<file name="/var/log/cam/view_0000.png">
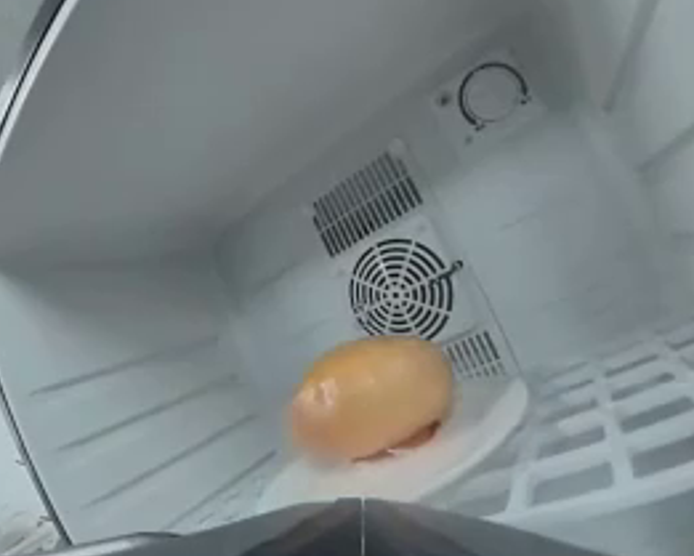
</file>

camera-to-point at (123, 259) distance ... 32.5 cm
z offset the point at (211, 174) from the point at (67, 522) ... 8.7 cm
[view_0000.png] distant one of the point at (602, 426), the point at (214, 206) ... The point at (214, 206)
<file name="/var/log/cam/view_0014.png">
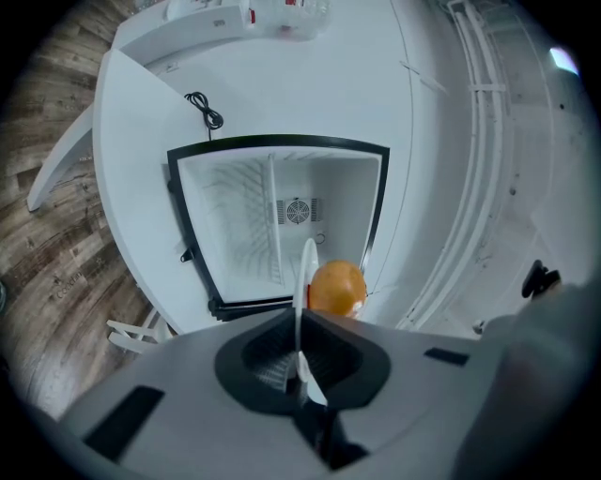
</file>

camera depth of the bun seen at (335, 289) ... 13.0 cm
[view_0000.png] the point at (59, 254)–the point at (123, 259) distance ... 5.8 cm
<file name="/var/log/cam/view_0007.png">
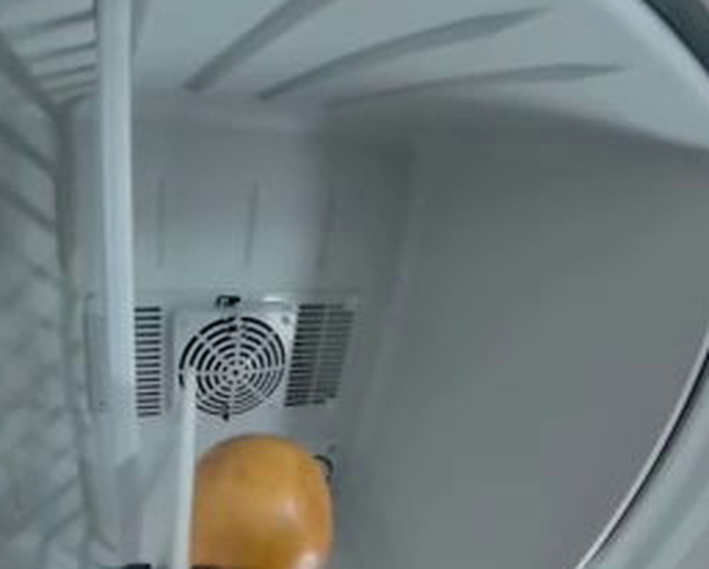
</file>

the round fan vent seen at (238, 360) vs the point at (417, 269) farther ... The point at (417, 269)
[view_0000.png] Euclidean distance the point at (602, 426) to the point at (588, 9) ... 17.6 cm
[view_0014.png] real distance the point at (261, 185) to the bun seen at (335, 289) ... 42.3 cm
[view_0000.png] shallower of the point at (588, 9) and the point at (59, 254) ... The point at (588, 9)
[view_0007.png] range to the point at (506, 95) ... 17.9 cm
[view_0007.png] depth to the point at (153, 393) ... 26.8 cm
